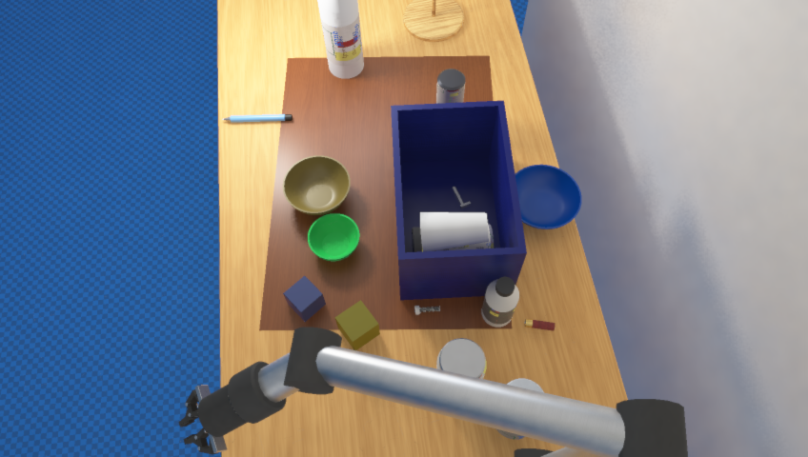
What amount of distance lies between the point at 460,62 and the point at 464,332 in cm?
61.1

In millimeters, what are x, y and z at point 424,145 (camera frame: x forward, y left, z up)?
(1259, -39, 158)

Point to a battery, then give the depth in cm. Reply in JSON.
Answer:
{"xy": [539, 325], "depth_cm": 113.8}

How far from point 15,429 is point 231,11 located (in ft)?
4.323

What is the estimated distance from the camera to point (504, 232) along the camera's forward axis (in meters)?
1.164

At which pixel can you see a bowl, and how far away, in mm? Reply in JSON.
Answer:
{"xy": [333, 237], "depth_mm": 1233}

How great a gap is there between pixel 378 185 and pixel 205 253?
1.024 meters

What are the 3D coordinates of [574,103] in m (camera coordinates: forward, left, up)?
(1.786, -0.458, 0.338)

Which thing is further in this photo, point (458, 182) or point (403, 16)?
point (403, 16)

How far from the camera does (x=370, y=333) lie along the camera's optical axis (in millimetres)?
1112

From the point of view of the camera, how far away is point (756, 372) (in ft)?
3.518

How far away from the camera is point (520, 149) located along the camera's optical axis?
1325 mm

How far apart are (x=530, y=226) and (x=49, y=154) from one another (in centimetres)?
184.5

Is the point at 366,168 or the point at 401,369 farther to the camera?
the point at 366,168

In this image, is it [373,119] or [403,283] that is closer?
[403,283]

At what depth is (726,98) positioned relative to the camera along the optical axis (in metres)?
1.056

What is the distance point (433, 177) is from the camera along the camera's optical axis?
129.3cm

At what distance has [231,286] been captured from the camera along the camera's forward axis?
1194 millimetres

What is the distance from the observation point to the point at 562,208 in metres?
1.253
